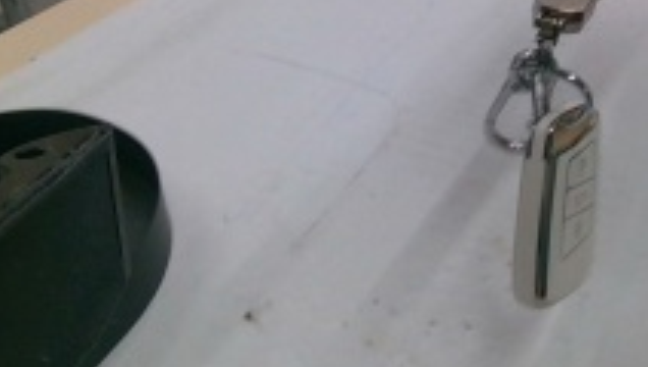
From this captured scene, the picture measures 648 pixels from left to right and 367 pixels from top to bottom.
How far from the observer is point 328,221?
0.319 metres

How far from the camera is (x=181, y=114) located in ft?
1.270

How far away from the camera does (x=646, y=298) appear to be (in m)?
0.275

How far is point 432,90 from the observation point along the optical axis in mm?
393

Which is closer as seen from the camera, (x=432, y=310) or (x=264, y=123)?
(x=432, y=310)

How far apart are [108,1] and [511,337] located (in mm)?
420

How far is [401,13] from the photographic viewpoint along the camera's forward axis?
464 millimetres

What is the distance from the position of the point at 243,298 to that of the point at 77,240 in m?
0.214

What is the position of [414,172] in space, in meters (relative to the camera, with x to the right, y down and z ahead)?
(0.047, -0.006, 0.340)

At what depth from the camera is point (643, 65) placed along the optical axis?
1.312 ft

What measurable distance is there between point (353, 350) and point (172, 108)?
0.635 ft

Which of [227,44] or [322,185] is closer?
[322,185]

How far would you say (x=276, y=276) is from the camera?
29.7 centimetres

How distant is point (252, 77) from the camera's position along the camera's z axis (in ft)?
1.351

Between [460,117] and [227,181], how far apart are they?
0.439ft

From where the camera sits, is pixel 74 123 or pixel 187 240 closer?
pixel 187 240

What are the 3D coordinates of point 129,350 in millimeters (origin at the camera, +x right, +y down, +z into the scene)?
(-76, 65, 275)

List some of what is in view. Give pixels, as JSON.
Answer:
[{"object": "fob", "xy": [557, 203]}, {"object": "clip", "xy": [527, 87]}]
